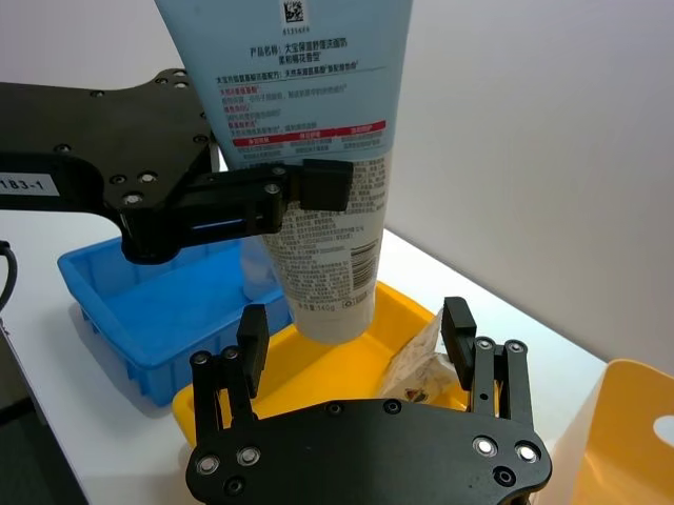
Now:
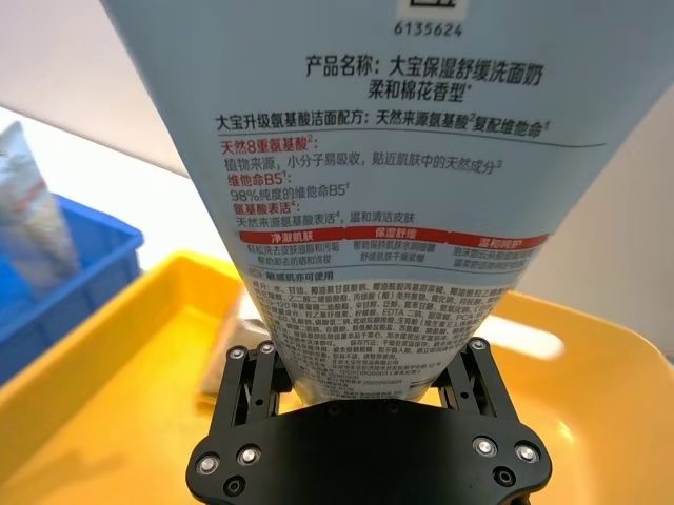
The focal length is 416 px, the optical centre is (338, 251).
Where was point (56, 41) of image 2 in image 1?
hidden
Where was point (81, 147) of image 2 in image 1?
hidden
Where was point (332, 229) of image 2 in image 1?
moved
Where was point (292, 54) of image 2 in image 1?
moved
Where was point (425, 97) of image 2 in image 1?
moved
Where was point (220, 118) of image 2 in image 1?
moved
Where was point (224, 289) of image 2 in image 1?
[405, 324]
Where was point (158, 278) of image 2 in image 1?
hidden
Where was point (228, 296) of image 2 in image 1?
[406, 331]
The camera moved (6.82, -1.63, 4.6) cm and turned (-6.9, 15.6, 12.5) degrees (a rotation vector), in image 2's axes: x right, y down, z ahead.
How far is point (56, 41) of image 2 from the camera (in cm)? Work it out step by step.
Match in image 1: hidden, so can't triangulate
Depth by eye ≈ 55.6 cm
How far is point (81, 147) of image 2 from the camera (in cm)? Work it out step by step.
Match in image 1: hidden, so can't triangulate
Depth by eye ≈ 62.1 cm
